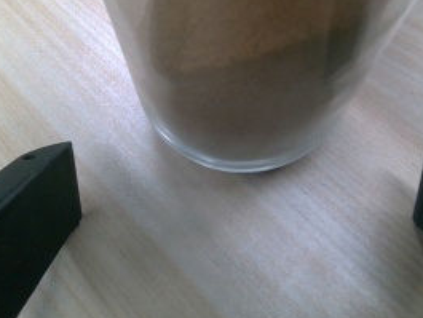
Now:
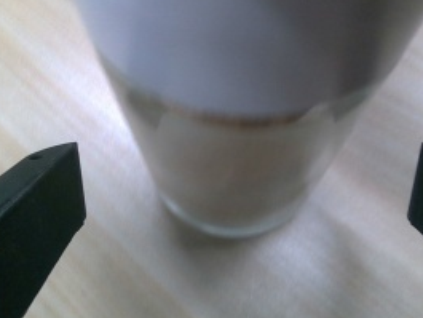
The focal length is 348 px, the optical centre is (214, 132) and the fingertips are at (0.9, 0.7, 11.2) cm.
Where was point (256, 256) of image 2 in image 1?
[261, 200]
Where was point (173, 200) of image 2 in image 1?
[166, 131]
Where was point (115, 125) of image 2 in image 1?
[105, 47]
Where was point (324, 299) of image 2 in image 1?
[341, 257]
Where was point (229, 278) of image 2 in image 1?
[225, 225]
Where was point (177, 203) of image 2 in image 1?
[171, 135]
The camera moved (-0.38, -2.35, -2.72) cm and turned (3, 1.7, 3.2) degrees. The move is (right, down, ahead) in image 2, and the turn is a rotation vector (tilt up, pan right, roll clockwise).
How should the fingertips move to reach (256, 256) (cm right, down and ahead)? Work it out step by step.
In image 1: (261, 200)
Lens distortion: small
With the camera's turn undone = (261, 200) rotated by (-3, -1.7, -3.2) degrees = (255, 216)
Parallax in y = 216 - 256 = -40 px
Pixels from centre = 216 - 132 = 84 px
Depth = (focal length · move down - pixels from centre · move ahead) / parallax = (348 · (-2.35) - 84 · (-2.72)) / (-40) = (-817.8 - (-228.48)) / (-40) = -589.32 / (-40) = 14.7 cm
Right of the camera = (x - centre x) · depth / focal length = (256 - 214) · 14.7 / 348 = 1.8 cm
Down from the camera = (y - centre y) · depth / focal length = (256 - 132) · 14.7 / 348 = 5.2 cm
Offset = (right, down, depth) - fingertips = (1.8, 5.2, 14.7) - (0.9, 0.7, 11.2) = (0.9, 4.5, 3.5) cm
Is that point where the fingertips would close? no
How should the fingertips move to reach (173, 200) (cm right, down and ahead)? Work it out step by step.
In image 1: (166, 131)
Lens distortion: small
With the camera's turn undone = (166, 131) rotated by (-3, -1.7, -3.2) degrees = (156, 152)
Parallax in y = 152 - 200 = -48 px
Pixels from centre = 152 - 132 = 20 px
Depth = (focal length · move down - pixels from centre · move ahead) / parallax = (348 · (-2.35) - 20 · (-2.72)) / (-48) = (-817.8 - (-54.4)) / (-48) = -763.4 / (-48) = 15.9 cm
Right of the camera = (x - centre x) · depth / focal length = (173 - 214) · 15.9 / 348 = -1.9 cm
Down from the camera = (y - centre y) · depth / focal length = (200 - 132) · 15.9 / 348 = 3.1 cm
Offset = (right, down, depth) - fingertips = (-1.9, 3.1, 15.9) - (0.9, 0.7, 11.2) = (-2.8, 2.4, 4.7) cm
Is that point where the fingertips would close? no
